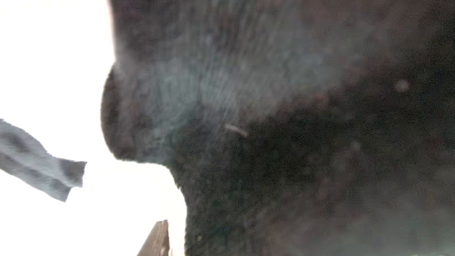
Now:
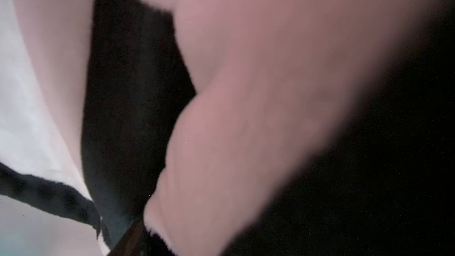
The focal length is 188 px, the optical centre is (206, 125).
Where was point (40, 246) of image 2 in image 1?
out of view
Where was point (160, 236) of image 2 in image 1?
moved
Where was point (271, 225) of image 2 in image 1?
moved
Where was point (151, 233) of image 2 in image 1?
moved
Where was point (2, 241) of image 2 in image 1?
out of view
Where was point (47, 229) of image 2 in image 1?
out of view
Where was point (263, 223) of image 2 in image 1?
moved
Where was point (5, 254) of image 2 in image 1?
out of view
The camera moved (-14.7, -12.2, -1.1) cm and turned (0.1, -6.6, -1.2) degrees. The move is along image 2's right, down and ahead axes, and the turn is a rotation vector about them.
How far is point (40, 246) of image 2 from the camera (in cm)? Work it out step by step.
In image 1: out of view, so can't triangulate
Depth by eye: about 28.0 cm
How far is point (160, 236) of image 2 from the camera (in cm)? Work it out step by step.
In image 1: it moved, so can't triangulate
Depth by eye: about 8.0 cm
